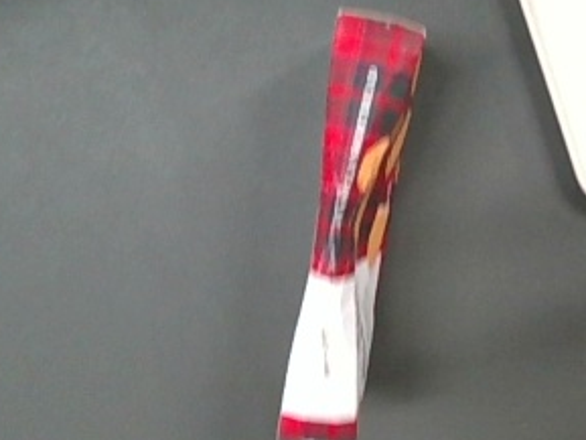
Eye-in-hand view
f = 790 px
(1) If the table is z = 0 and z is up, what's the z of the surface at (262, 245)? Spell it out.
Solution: zero inches
